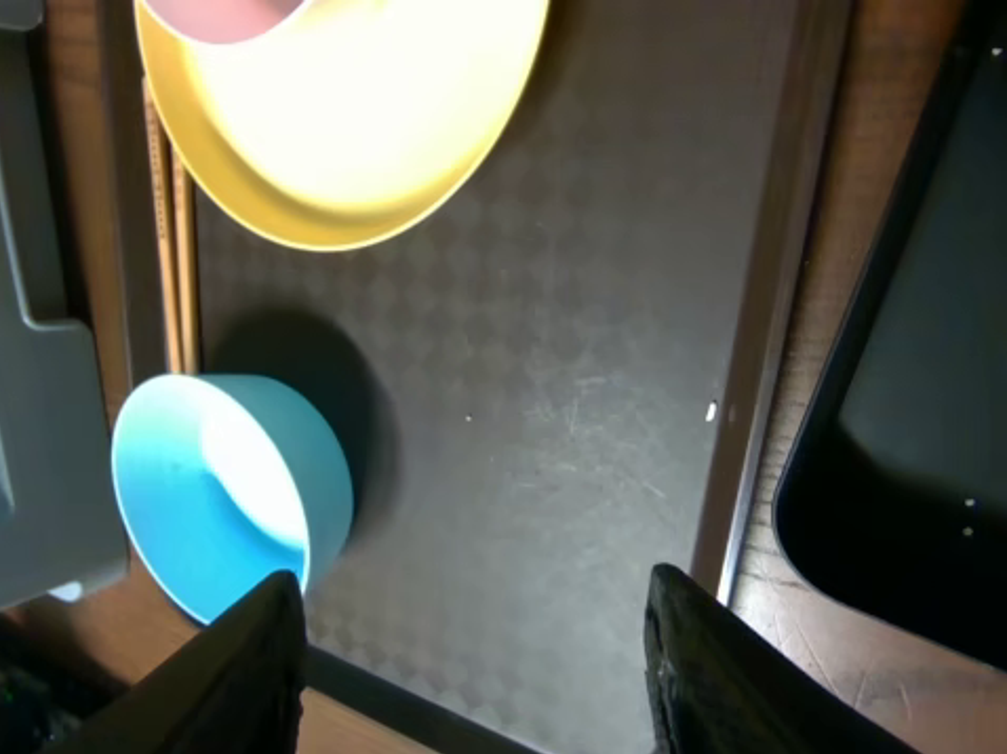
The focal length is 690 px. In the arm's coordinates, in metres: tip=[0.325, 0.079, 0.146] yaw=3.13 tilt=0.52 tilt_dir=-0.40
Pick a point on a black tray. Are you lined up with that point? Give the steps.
Black tray: pixel (961, 493)
Spot straight below the gripper: (683, 383)
Offset right in the image ≈ 0.080 m
Offset up in the image ≈ -0.023 m
Image right, in the arm's axes = (cos(yaw), sin(yaw)) = (cos(3.13), sin(3.13)) = (-1.000, 0.012)
Image up, in the arm's axes = (-sin(yaw), cos(yaw)) = (-0.012, -1.000)
Move = offset right × image right + offset up × image up = 0.080 × (-1.000, 0.012) + (-0.023) × (-0.012, -1.000) = (-0.080, 0.024) m
New position = tip + move = (0.325, 0.079) + (-0.080, 0.024) = (0.245, 0.103) m
Distance to move = √((-0.080)² + 0.024²) = 0.084 m
Lined up (within 0.02 m)? 0.084 ≥ 0.02, so no
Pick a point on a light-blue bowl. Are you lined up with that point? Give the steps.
Light-blue bowl: pixel (230, 474)
Spot straight below the gripper: (683, 383)
Offset right in the image ≈ -0.217 m
Offset up in the image ≈ -0.076 m
Image right, in the arm's axes = (cos(yaw), sin(yaw)) = (cos(3.13), sin(3.13)) = (-1.000, 0.012)
Image up, in the arm's axes = (-sin(yaw), cos(yaw)) = (-0.012, -1.000)
Move = offset right × image right + offset up × image up = -0.217 × (-1.000, 0.012) + (-0.076) × (-0.012, -1.000) = (0.218, 0.073) m
New position = tip + move = (0.325, 0.079) + (0.218, 0.073) = (0.543, 0.152) m
Distance to move = √(0.218² + 0.073²) = 0.230 m
Lined up (within 0.02 m)? 0.230 ≥ 0.02, so no
